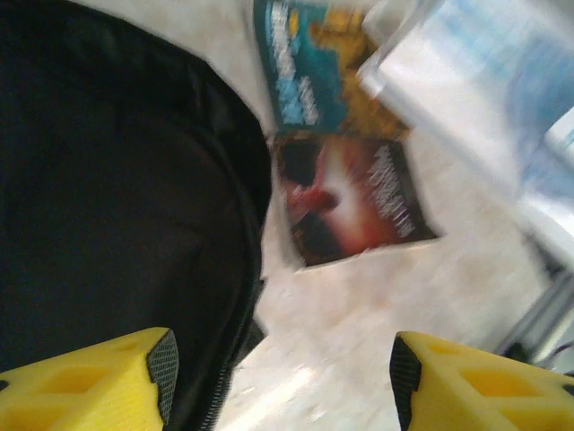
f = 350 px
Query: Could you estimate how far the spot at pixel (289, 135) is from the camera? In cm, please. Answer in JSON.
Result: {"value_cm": 37.7}
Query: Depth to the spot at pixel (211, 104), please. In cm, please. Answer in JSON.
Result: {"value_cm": 25.1}
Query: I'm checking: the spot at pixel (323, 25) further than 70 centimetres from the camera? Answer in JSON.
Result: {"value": false}
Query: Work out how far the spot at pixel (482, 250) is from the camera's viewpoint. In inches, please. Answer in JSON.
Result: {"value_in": 20.1}
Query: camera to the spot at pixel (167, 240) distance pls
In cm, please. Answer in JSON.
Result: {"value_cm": 23.9}
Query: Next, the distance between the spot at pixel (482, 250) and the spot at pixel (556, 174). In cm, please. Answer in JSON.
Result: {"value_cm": 37.6}
